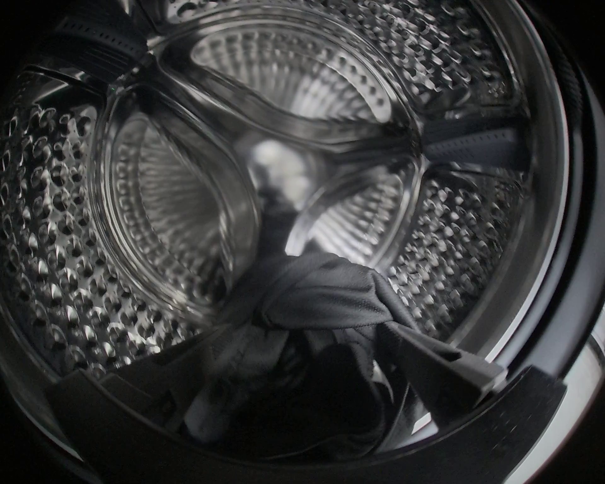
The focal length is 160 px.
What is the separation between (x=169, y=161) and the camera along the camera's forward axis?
139mm

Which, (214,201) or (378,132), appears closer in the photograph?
(214,201)

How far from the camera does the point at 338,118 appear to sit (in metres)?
0.167

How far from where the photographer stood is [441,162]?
189mm

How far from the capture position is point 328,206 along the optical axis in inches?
7.81

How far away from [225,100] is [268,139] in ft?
0.210

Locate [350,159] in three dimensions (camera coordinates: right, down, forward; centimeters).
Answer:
(6.1, -10.2, 18.6)

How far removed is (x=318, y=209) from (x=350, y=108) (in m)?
0.143

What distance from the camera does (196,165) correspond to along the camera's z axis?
0.144 m

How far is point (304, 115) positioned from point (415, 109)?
0.187 meters

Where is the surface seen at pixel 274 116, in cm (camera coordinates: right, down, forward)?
(-2.8, -12.8, 14.2)

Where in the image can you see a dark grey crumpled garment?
(326, 296)

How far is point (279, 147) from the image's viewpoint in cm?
15.2

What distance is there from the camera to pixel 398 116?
189 millimetres

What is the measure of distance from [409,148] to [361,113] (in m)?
0.103

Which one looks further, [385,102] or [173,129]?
[385,102]

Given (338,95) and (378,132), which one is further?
(378,132)

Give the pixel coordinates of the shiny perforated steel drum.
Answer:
(49, 221)

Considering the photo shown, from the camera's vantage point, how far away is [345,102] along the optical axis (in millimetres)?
166
